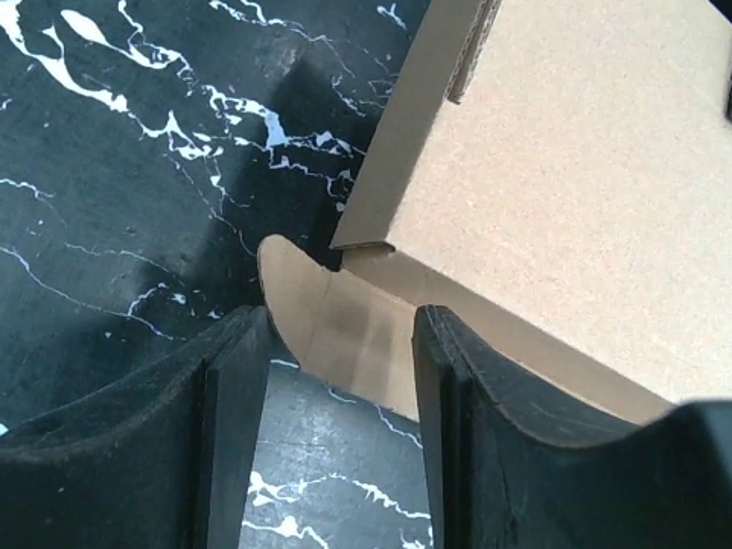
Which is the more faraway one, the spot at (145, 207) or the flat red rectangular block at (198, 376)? No flat red rectangular block in view.
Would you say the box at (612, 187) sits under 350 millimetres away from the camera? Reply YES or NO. YES.
